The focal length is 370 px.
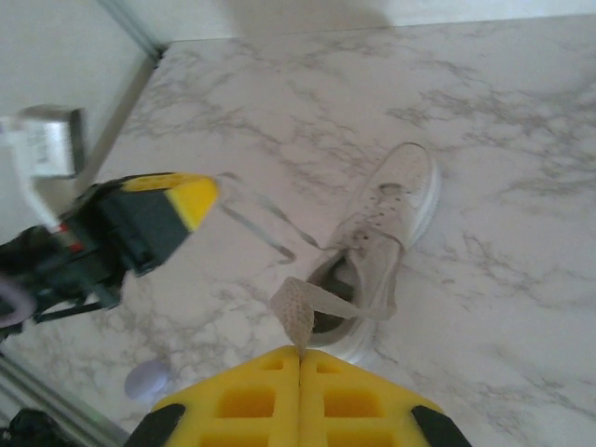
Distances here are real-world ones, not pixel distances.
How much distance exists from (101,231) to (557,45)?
571 mm

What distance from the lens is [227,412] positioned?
71 mm

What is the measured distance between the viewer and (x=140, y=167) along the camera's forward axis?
70.0 centimetres

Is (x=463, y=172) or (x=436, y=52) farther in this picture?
(x=436, y=52)

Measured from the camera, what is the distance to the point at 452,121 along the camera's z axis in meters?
0.486

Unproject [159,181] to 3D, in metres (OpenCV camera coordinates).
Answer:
(-0.101, -0.033, 0.267)

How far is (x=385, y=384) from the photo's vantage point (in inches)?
2.85

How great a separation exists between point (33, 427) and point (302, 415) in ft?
2.208

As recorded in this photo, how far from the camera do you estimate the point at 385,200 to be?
0.395 metres

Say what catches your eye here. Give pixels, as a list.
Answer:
- lace [297, 311]

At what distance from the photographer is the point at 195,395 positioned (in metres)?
0.068

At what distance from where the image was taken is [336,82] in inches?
23.29

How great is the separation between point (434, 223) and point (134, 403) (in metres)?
0.466

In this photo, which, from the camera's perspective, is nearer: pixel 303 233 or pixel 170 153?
pixel 303 233

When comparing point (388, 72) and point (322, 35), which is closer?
point (388, 72)

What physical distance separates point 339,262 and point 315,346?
0.092m

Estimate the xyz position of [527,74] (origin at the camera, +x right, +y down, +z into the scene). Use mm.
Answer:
(298, -198, 470)

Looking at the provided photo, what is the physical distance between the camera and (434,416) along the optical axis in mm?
61
